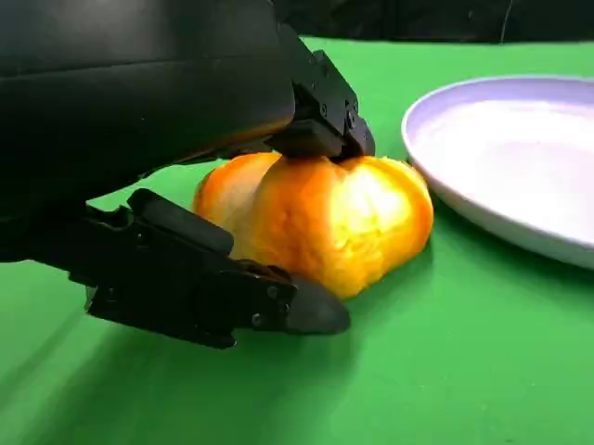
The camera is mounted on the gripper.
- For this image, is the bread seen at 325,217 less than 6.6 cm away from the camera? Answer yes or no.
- no
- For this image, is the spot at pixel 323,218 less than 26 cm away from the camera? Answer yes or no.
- yes
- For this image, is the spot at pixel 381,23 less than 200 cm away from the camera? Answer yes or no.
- yes
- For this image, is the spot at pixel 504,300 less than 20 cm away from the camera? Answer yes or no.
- yes
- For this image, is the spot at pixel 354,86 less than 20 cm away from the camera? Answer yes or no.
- no
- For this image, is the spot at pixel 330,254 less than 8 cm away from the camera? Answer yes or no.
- no
